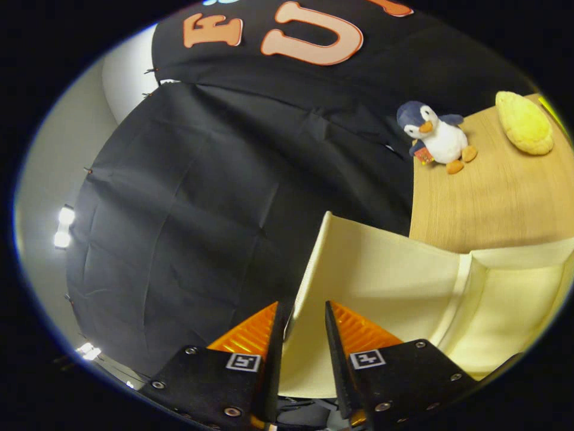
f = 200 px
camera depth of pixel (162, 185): 26.5 inches
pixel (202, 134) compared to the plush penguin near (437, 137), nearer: the plush penguin near (437, 137)
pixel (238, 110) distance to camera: 28.7 inches
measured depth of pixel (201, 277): 25.0 inches
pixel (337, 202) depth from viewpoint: 31.7 inches
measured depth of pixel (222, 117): 28.6 inches
